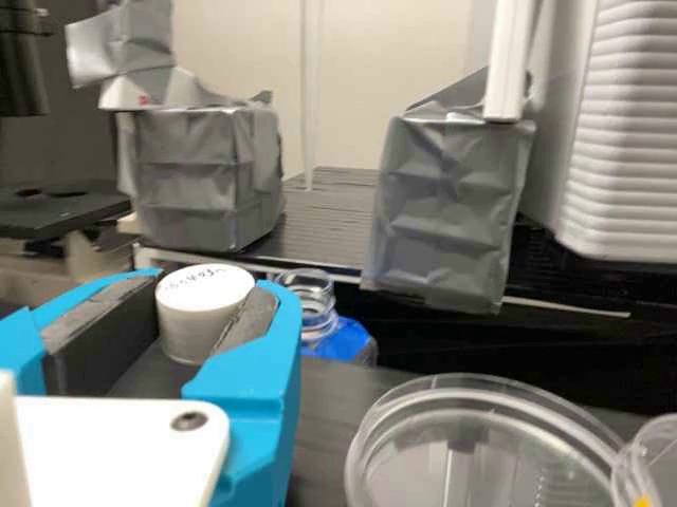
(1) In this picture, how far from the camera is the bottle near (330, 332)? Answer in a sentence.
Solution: The camera is 26.9 cm from the bottle near (330, 332).
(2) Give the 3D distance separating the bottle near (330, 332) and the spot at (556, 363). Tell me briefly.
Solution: Roughly 36.7 cm.
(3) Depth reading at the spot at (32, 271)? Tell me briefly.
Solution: 43.1 cm, roughly.
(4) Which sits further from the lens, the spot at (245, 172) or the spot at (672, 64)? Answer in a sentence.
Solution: The spot at (245, 172) is deeper.
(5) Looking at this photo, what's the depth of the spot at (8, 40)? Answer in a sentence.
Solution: The spot at (8, 40) sits about 39.8 cm away.
